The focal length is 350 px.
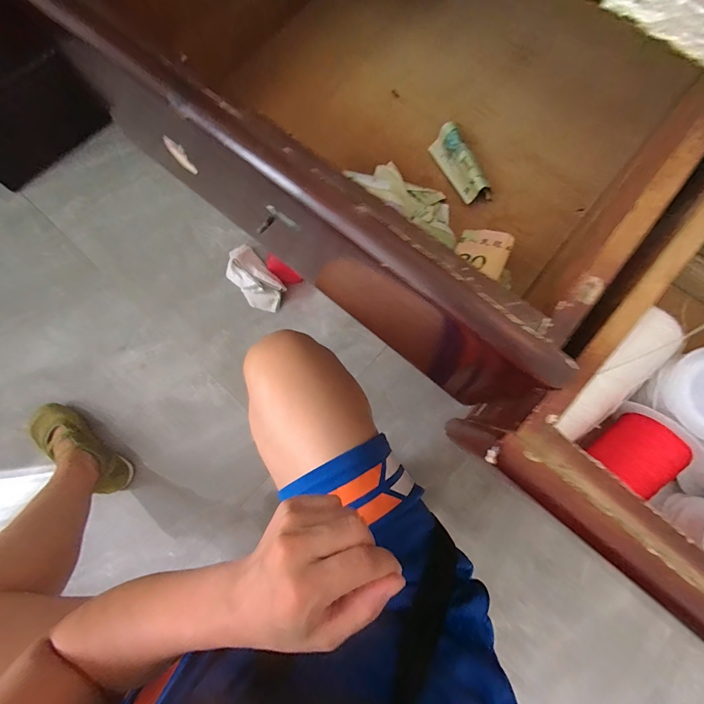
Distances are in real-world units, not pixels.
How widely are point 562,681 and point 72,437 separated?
1063 millimetres

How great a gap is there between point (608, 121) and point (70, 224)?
110.6cm

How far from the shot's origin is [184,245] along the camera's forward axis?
0.897 m

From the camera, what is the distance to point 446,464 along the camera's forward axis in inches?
29.36

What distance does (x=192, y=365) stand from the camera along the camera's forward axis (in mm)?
801

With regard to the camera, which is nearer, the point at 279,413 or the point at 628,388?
the point at 628,388

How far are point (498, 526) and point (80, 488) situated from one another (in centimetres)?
79.6

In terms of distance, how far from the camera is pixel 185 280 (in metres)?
0.857

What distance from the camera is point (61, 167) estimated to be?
38.55 inches

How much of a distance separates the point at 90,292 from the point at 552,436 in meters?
1.045

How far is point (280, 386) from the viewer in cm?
42.8

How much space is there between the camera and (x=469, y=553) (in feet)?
2.349

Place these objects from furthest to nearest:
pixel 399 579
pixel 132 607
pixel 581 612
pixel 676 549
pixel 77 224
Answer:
pixel 77 224, pixel 581 612, pixel 132 607, pixel 399 579, pixel 676 549

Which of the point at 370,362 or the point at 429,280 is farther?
the point at 370,362

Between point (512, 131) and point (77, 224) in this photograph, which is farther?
point (77, 224)

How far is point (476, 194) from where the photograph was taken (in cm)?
27.2

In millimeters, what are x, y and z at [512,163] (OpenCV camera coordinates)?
(137, -161, 295)

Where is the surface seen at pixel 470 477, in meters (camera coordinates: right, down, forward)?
(0.253, 0.268, 0.735)

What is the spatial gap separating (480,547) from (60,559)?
734 mm

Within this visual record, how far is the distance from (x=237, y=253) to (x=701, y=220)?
32.40 inches

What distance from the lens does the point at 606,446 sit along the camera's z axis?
0.743 ft

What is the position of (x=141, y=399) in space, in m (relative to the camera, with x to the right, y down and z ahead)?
(-0.482, 0.108, 0.792)

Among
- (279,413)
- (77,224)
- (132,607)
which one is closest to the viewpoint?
(132,607)
